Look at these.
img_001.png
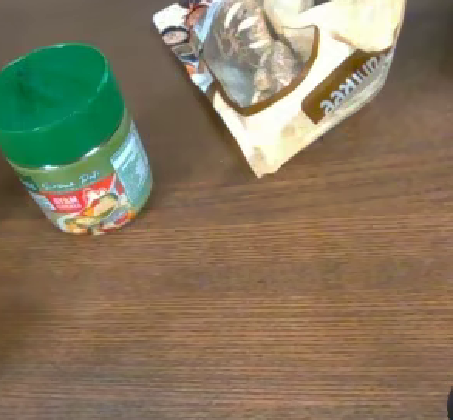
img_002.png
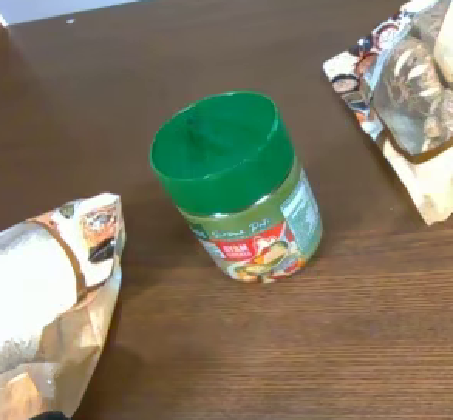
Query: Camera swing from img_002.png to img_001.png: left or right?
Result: right
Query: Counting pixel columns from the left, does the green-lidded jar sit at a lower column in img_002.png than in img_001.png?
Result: no
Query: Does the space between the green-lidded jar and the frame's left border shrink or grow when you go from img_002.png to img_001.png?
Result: shrink
